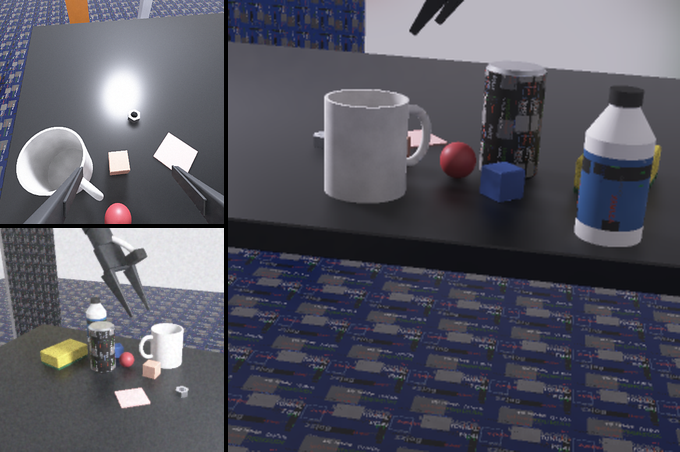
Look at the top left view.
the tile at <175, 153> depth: 27.3 cm.
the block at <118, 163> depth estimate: 23.2 cm.
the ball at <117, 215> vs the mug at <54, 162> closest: The ball.
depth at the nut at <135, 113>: 31.6 cm.
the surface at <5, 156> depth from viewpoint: 117.9 cm.
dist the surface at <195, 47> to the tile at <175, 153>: 39.6 cm.
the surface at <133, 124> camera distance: 30.8 cm.
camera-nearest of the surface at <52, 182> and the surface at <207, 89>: The surface at <52, 182>.
